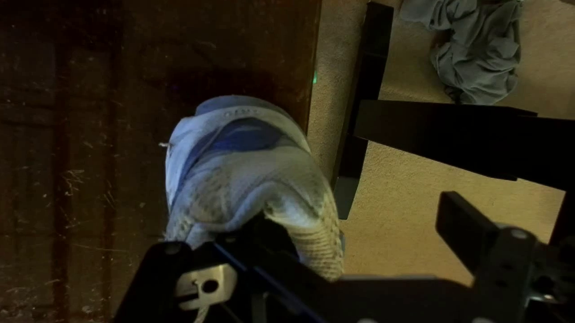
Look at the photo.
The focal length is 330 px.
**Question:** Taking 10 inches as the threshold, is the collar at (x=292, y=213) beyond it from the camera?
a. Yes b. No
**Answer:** b

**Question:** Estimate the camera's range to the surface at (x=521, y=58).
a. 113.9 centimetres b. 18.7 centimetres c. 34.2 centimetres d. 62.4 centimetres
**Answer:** a

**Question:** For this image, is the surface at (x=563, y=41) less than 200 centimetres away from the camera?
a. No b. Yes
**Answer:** b

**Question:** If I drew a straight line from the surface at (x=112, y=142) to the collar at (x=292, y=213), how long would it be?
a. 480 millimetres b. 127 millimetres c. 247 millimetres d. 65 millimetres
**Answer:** b

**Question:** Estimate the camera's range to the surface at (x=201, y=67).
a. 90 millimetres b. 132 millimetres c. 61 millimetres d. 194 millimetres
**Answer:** d

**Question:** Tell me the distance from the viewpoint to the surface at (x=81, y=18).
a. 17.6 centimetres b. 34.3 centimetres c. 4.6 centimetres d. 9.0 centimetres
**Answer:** a

